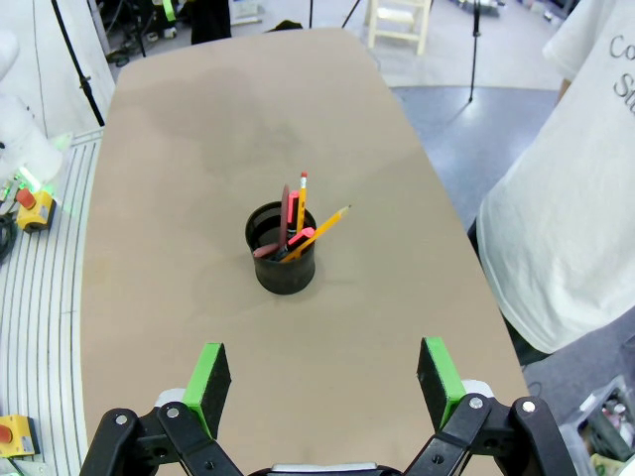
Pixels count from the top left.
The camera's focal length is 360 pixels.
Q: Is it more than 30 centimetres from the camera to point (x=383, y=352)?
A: Yes.
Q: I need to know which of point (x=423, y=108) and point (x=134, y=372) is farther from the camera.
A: Point (x=423, y=108).
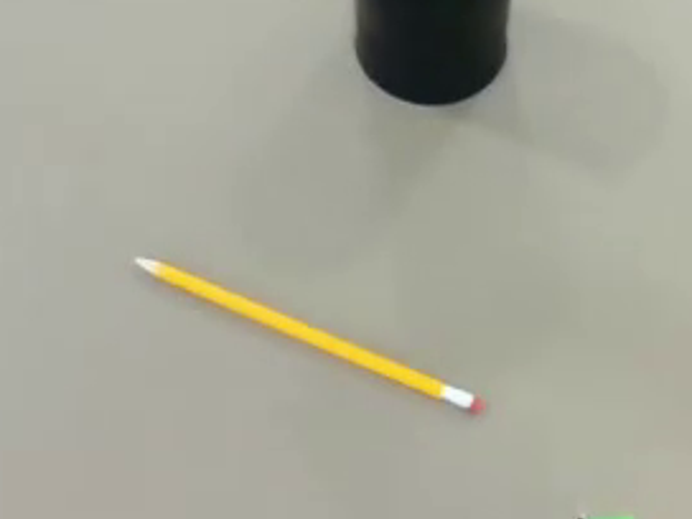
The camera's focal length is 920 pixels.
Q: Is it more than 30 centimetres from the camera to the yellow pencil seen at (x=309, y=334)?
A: Yes.
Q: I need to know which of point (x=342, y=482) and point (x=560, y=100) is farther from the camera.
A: Point (x=560, y=100).
